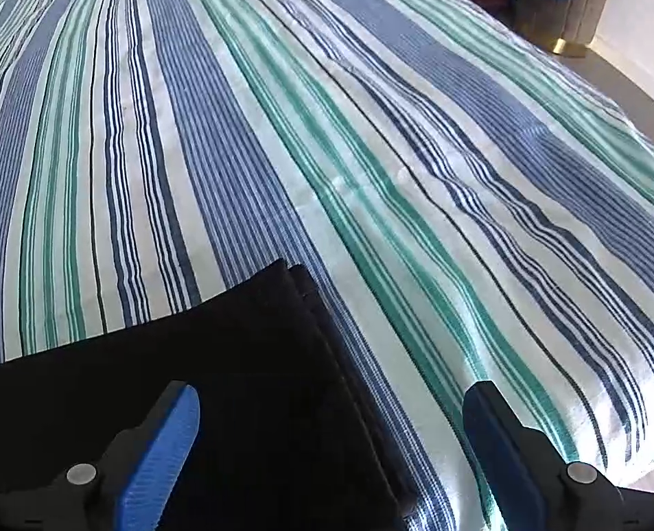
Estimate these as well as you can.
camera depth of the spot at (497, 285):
20.7 centimetres
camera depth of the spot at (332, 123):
31.4 centimetres
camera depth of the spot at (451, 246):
23.0 centimetres
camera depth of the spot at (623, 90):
122.2 centimetres
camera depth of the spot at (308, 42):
38.7 centimetres
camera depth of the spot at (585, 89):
32.5 centimetres
